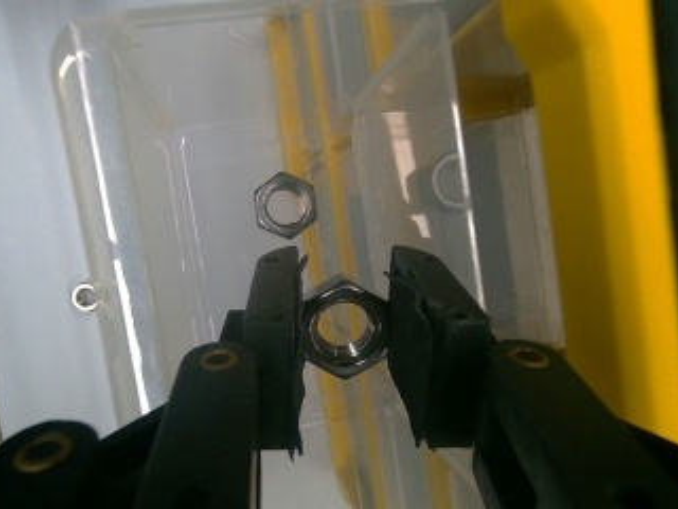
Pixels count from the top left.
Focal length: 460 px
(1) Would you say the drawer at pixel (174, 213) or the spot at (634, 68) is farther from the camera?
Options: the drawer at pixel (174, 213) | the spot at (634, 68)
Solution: the drawer at pixel (174, 213)
